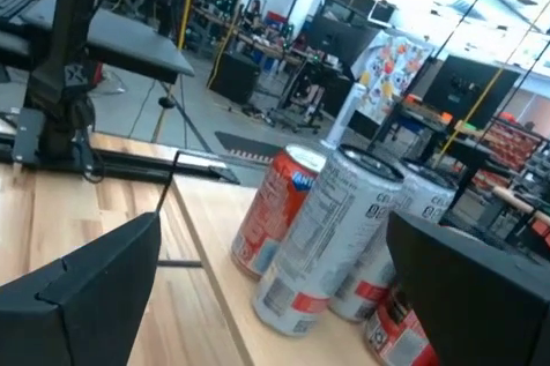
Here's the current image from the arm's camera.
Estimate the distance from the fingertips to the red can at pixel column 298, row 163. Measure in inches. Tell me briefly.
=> 8.4 inches away.
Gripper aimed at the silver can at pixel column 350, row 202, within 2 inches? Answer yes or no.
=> no
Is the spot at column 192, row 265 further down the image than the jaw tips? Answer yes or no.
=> Yes.
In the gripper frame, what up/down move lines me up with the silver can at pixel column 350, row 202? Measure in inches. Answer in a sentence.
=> It's 2.5 inches down.
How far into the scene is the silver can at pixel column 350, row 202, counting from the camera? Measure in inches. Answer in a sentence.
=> The depth is 10.2 inches.
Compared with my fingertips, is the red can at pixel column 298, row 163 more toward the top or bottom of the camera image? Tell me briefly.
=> The red can at pixel column 298, row 163 is nearer the top of the camera image than the fingertips.
